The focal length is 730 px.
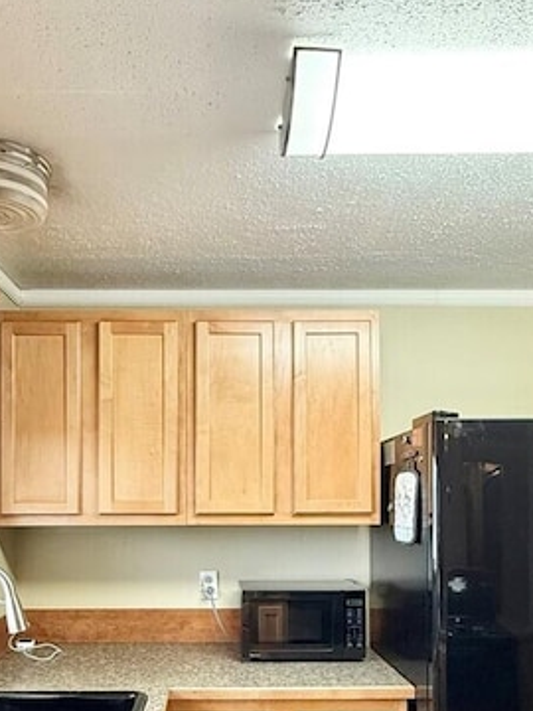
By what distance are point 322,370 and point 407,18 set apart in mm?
1475

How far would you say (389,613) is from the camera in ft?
8.35

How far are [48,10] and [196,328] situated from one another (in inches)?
58.8

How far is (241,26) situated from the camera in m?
1.41

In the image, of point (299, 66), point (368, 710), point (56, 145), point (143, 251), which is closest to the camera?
point (299, 66)

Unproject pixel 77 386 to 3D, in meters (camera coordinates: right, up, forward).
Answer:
(-0.70, -0.13, 2.69)

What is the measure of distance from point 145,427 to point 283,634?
0.91 m

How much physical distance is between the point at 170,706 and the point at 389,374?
1.61m

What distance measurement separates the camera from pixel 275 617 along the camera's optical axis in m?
2.50

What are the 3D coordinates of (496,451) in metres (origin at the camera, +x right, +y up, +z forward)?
(0.65, -0.29, 2.12)

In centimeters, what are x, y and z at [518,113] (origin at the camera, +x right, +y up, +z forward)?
(53, 49, 174)

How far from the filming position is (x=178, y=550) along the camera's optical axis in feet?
9.50

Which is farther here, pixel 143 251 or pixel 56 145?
pixel 143 251

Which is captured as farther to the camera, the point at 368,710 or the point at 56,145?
the point at 368,710

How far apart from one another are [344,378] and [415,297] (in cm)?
58

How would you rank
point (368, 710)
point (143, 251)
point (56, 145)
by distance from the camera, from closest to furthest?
point (56, 145)
point (368, 710)
point (143, 251)

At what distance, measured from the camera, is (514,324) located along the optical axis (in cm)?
318

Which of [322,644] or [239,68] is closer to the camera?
[239,68]

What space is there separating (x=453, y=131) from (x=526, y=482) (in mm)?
963

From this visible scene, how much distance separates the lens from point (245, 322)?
9.12 feet

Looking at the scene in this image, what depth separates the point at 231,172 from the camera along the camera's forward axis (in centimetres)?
198

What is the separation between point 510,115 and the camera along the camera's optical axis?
1.74 m

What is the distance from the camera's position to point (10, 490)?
259 cm
